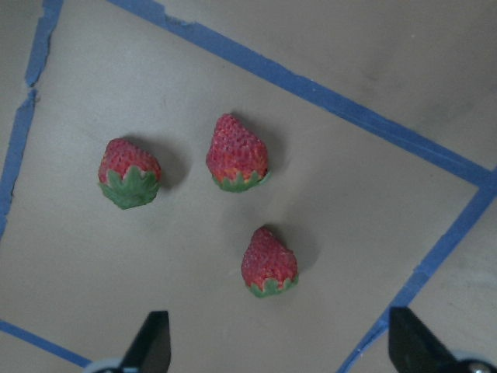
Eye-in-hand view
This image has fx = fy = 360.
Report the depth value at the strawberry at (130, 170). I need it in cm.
17.6 centimetres.

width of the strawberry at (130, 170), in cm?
3.1 centimetres.

